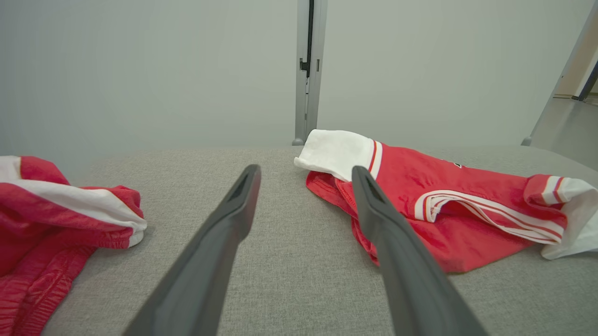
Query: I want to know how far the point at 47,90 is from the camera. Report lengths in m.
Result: Approximately 0.619 meters
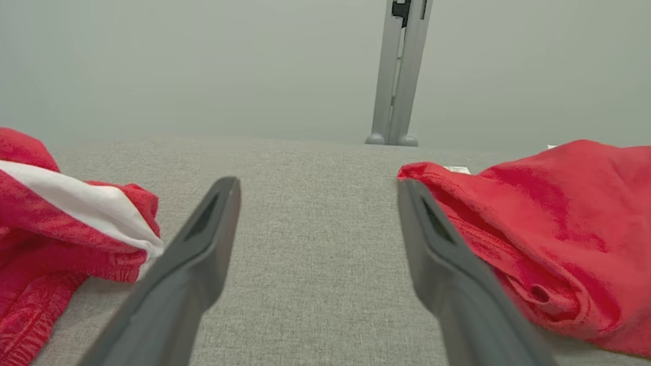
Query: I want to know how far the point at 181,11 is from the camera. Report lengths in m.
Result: Approximately 0.681 meters
